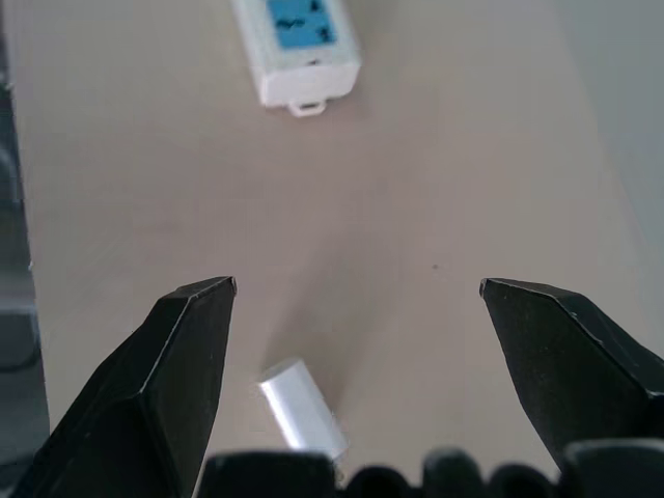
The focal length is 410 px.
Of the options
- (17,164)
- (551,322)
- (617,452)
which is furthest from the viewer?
(17,164)

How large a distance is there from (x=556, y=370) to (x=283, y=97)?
0.715 feet

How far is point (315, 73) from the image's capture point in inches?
9.34

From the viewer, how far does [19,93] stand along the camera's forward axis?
0.218 metres

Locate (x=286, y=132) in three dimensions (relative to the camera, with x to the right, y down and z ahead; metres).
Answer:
(-0.025, -0.073, 0.262)

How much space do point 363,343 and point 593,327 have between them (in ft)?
0.577

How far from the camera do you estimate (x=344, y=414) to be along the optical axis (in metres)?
0.228

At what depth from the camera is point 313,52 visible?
0.763ft

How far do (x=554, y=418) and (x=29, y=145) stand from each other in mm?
257

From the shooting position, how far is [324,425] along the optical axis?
0.652 feet

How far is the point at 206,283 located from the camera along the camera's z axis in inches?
3.68

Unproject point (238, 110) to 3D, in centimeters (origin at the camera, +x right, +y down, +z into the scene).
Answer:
(-5.5, -8.5, 25.4)

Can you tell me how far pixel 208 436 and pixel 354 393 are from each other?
162mm

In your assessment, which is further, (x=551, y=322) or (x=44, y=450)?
(x=551, y=322)

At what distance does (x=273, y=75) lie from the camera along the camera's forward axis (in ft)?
0.741

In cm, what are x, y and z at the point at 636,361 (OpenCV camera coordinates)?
(4.7, 1.7, 6.2)

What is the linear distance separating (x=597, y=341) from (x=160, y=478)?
7.3 cm

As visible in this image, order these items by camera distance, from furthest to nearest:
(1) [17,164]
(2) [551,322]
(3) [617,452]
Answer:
(1) [17,164] → (2) [551,322] → (3) [617,452]

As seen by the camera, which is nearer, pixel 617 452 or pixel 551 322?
pixel 617 452

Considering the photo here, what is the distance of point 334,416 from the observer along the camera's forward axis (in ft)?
0.746

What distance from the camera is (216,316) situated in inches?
3.51

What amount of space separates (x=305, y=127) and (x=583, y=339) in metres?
0.227

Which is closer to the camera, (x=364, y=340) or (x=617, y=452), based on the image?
(x=617, y=452)
